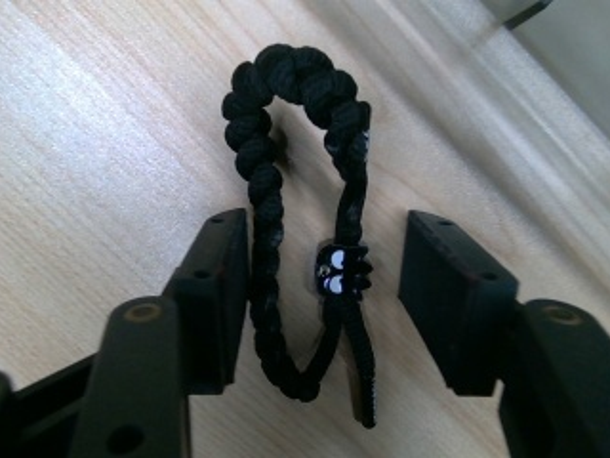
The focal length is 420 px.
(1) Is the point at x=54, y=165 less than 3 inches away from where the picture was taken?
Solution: no
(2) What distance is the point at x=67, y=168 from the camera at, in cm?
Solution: 10.6 centimeters
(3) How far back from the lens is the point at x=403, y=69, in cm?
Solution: 10.0 centimeters
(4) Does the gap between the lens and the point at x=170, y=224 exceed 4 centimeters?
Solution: yes
